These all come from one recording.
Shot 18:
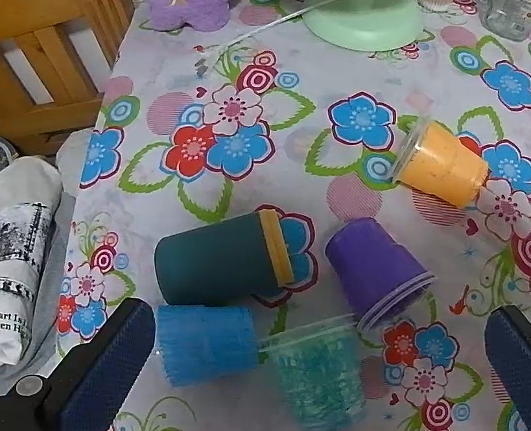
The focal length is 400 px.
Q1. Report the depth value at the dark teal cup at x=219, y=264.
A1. approx. 30.9 cm

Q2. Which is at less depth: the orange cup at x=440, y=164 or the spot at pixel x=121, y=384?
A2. the spot at pixel x=121, y=384

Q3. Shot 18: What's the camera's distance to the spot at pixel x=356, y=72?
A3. approx. 45.3 cm

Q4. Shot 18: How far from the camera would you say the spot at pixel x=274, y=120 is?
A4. approx. 43.1 cm

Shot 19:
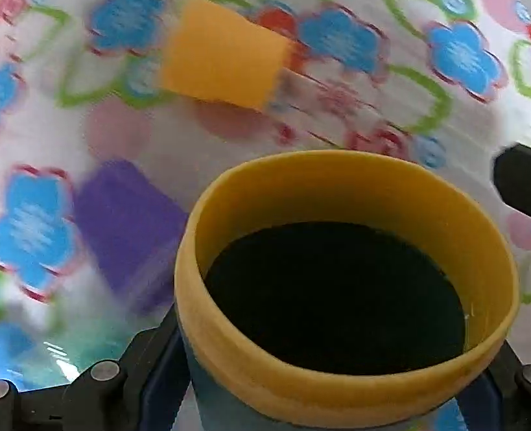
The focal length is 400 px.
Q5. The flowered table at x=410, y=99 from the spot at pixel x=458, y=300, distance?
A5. approx. 23.3 cm

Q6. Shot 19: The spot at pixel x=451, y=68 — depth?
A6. approx. 28.9 cm

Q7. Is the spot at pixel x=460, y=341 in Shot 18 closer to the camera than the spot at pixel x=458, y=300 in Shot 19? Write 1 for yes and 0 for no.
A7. 0

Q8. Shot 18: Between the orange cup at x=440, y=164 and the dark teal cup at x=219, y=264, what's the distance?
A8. approx. 20.5 cm

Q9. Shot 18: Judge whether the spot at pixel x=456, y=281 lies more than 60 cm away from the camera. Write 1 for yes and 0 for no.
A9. 0

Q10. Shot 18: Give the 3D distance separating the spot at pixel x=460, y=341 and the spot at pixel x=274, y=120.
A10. approx. 29.6 cm

